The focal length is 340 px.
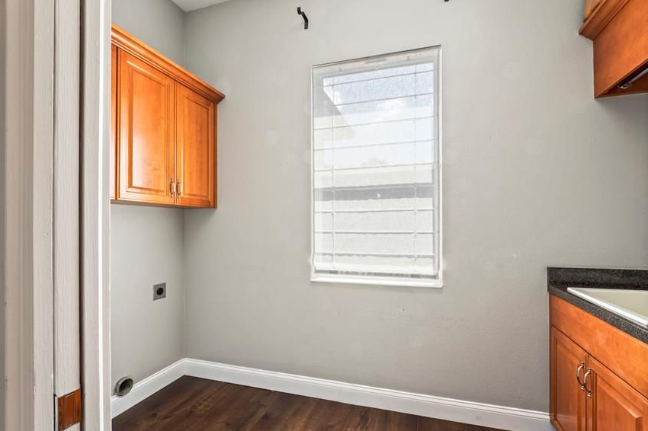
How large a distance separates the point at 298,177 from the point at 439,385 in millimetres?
1647

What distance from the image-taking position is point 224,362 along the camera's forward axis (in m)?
2.58

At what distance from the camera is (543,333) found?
1904 mm

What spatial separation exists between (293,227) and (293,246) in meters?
0.14

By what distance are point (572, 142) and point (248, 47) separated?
7.35ft

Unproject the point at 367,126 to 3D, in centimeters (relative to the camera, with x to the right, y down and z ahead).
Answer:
(30, -60, 231)

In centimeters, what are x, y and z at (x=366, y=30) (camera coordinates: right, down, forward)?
(29, -123, 230)

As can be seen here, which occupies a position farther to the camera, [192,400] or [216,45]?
[216,45]

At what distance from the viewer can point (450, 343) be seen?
6.73 ft

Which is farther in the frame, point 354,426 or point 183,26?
point 183,26

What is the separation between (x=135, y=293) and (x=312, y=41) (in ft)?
6.95

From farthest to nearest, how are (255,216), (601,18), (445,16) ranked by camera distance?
1. (255,216)
2. (445,16)
3. (601,18)

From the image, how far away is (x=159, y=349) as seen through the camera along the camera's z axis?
2.47 metres

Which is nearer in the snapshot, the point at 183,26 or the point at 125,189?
the point at 125,189

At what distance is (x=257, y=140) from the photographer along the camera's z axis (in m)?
2.54

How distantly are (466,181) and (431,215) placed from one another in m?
0.29

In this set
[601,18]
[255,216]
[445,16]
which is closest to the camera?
[601,18]

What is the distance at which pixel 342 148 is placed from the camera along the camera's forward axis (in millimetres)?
2356

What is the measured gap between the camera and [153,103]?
2.09m

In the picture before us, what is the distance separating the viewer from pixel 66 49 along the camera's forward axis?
0.55m

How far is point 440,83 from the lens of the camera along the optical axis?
2.14 m

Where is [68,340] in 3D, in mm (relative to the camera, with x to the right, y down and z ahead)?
(-399, 197, 532)

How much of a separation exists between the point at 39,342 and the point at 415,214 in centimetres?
198
